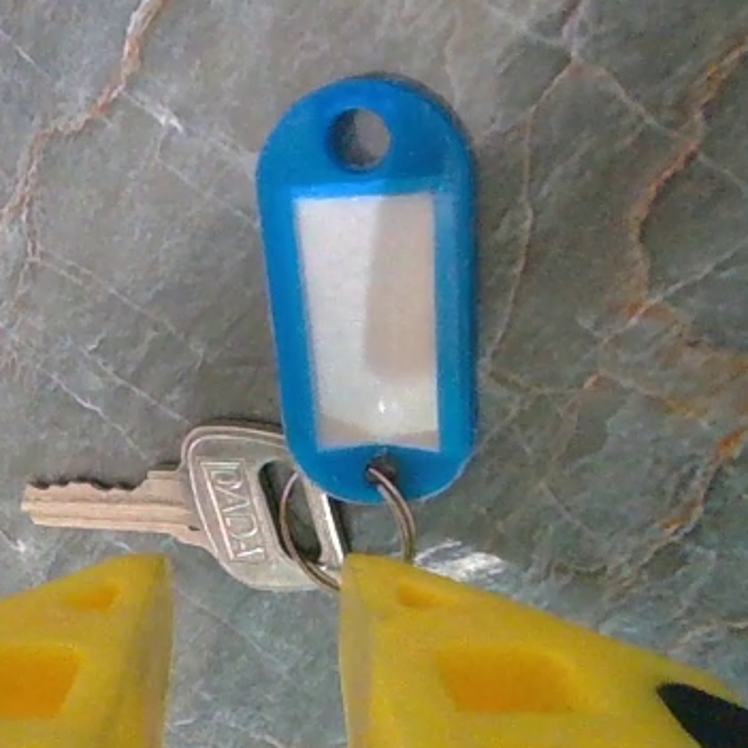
What width must the gripper clear to close on the blue tag?
Answer: 0.9 inches
What's the z-distance of the blue tag from the camera?
Answer: 3.4 inches
Please report the distance between the lens and the small silver key.
Answer: 4.3 inches
